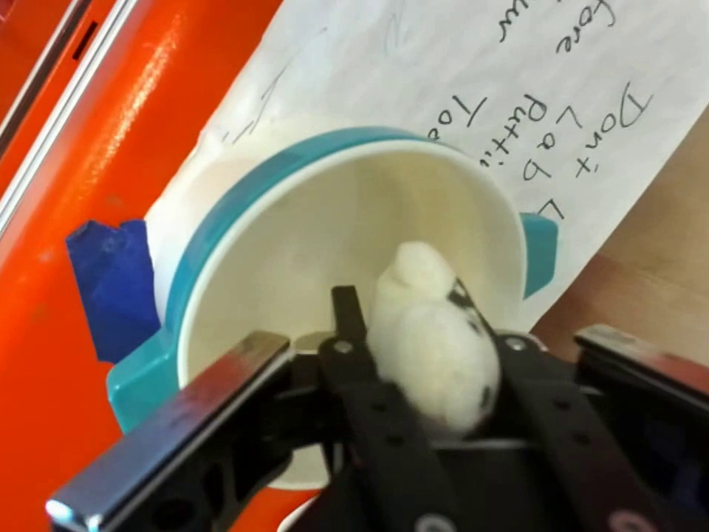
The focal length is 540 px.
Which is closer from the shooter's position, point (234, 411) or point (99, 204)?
point (234, 411)

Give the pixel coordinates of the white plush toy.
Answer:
[433,348]

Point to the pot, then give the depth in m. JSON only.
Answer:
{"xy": [249, 213], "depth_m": 0.140}

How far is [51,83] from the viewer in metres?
0.43

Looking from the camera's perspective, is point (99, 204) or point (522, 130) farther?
point (522, 130)

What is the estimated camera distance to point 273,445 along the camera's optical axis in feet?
0.38

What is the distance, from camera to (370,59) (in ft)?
0.65

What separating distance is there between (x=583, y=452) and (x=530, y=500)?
11mm

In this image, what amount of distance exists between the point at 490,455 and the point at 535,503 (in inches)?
0.47

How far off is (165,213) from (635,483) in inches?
6.24

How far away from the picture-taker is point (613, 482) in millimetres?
80

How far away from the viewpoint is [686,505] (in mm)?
110

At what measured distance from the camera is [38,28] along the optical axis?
0.63 meters

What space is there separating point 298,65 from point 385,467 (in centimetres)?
14.9

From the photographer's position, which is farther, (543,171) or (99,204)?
(543,171)

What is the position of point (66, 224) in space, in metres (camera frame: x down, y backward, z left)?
(-0.014, -0.180, 0.100)

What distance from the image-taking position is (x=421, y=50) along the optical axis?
206 millimetres

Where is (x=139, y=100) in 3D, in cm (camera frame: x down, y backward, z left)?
(-5.6, -17.7, 7.2)

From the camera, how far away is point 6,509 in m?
0.21

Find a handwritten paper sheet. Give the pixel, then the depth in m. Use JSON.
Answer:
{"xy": [501, 66], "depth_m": 0.222}
